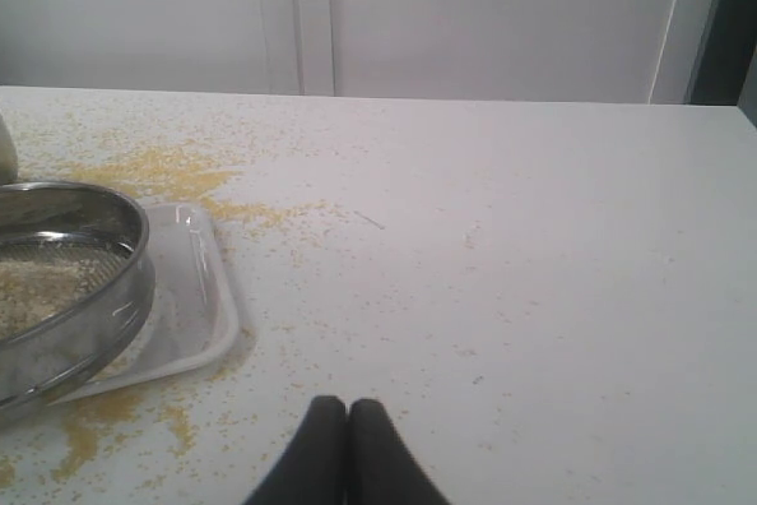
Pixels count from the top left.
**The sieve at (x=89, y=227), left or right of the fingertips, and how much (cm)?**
Probably 17.8 centimetres to the left.

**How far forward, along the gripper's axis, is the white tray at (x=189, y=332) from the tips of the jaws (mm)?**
About 253 millimetres.

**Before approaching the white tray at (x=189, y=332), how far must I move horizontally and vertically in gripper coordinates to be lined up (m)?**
Aligning the claw with the white tray at (x=189, y=332) in gripper coordinates takes 0.095 metres to the left and 0.097 metres down.

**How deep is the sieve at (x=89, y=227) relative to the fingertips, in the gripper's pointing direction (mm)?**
332 millimetres forward.

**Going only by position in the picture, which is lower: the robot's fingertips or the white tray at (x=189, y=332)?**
In the picture, the robot's fingertips appear lower than the white tray at (x=189, y=332).

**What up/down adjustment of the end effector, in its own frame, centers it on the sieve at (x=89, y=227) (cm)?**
The up/down offset of the sieve at (x=89, y=227) from the tool axis, in the gripper's own frame, is 5.3 centimetres down.

